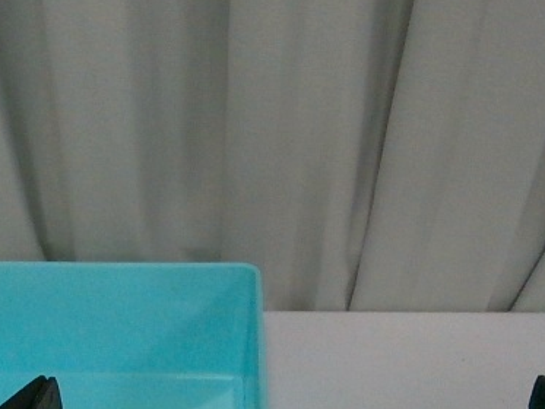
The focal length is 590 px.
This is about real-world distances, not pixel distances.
| dist the spot at pixel (472,190) to the spot at pixel (157,149) | 25.4 cm |
| dist the spot at pixel (221,12) to the spot at pixel (75,152) | 15.2 cm |
| dist the spot at pixel (122,66) to the spot at pixel (152,126) | 5.1 cm |
| the spot at pixel (41,395) depth value | 8.8 cm |
| distance camera to the spot at pixel (221,12) | 41.4 cm |
| less depth (the spot at pixel (122,66) vs the spot at pixel (472,190)) | The spot at pixel (122,66) |
| camera range to the spot at pixel (157,149) | 45.4 cm |
